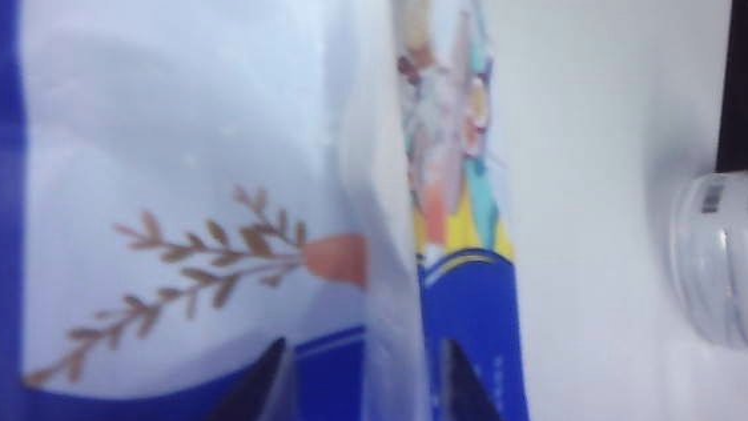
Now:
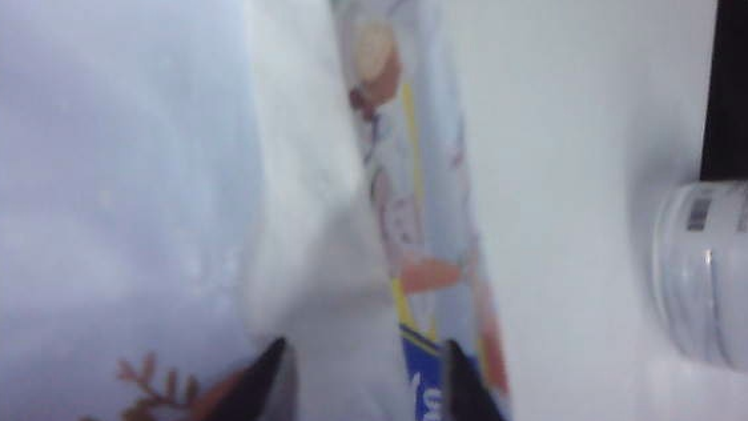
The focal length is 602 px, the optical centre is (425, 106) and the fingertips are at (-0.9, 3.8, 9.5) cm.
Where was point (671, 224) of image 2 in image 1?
[687, 212]
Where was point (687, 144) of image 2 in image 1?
[703, 140]
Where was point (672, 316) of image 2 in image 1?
[690, 298]
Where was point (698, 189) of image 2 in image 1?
[712, 178]
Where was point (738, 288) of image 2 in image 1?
out of view
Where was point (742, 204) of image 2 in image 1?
out of view
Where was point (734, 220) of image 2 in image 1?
[745, 201]
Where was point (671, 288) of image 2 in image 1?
[688, 274]
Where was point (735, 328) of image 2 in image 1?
out of view
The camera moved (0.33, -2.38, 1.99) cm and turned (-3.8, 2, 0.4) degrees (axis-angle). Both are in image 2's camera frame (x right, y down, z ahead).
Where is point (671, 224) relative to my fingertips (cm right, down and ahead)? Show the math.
Match in image 1: (687, 212)
Lens distortion: small
Without the rotation = (687, 212) rotated by (3.8, -2, -0.4) degrees = (661, 168)
Disparity in y = 168 − 224 = -56 px
Pixels from centre = 168 − 106 = 62 px
Depth = (focal length × move down − pixels from centre × move ahead) / disparity = (602 × (-2.38) − 62 × 1.99) / (-56) = (-1432.76 − 123.38) / (-56) = -1556.14 / (-56) = 27.8 cm
Right of the camera = (x − centre x) × depth / focal length = (671 − 425) × 27.8 / 602 = 11.4 cm
Down from the camera = (y − centre y) × depth / focal length = (224 − 106) × 27.8 / 602 = 5.4 cm
From the fingertips = (right, down, depth) − fingertips = (11.4, 5.4, 27.8) − (-0.9, 3.8, 9.5) = (12.3, 1.6, 18.3) cm
Between the fingers? no
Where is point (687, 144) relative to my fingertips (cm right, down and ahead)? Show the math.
Match in image 1: (703, 140)
Lens distortion: small
Without the rotation = (703, 140) rotated by (3.8, -2, -0.4) degrees = (678, 98)
Disparity in y = 98 − 144 = -46 px
Pixels from centre = 98 − 106 = -8 px
Depth = (focal length × move down − pixels from centre × move ahead) / disparity = (602 × (-2.38) − (-8) × 1.99) / (-46) = (-1432.76 − (-15.92)) / (-46) = -1416.84 / (-46) = 30.8 cm
Right of the camera = (x − centre x) × depth / focal length = (687 − 425) × 30.8 / 602 = 13.4 cm
Down from the camera = (y − centre y) × depth / focal length = (144 − 106) × 30.8 / 602 = 1.9 cm
From the fingertips = (right, down, depth) − fingertips = (13.4, 1.9, 30.8) − (-0.9, 3.8, 9.5) = (14.3, -1.9, 21.3) cm
Between the fingers? no
